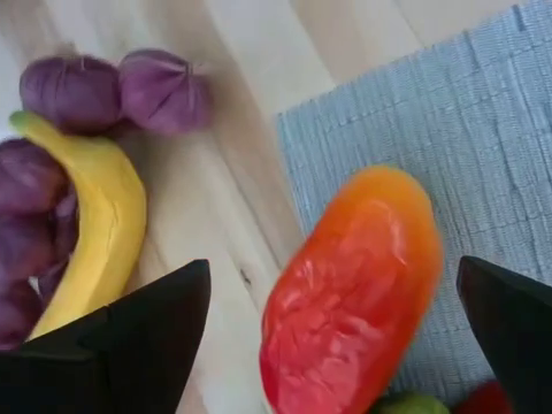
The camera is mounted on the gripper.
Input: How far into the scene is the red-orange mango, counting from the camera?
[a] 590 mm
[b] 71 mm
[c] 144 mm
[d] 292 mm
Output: c
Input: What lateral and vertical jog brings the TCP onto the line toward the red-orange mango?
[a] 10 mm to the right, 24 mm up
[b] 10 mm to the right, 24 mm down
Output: b
